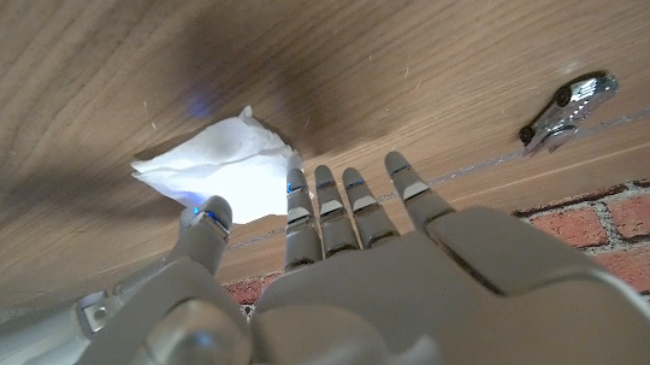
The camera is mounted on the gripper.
<question>What's the z-distance of the spot at pixel (206, 169) from the camera? Answer in metres. Roughly is fine.</question>
<answer>Approx. 0.18m.</answer>
<question>Work out whether the spot at pixel (263, 90) or the spot at pixel (185, 19) is the more distant one.</question>
<answer>The spot at pixel (263, 90).</answer>
<question>What's the z-distance of the spot at pixel (205, 217) from the camera? Answer in metres. Roughly is fine.</question>
<answer>Approx. 0.12m.</answer>
<question>What margin of depth does the spot at pixel (476, 49) have over the spot at pixel (65, 71)? Answer in metres. Roughly is fine.</question>
<answer>Approx. 0.04m.</answer>
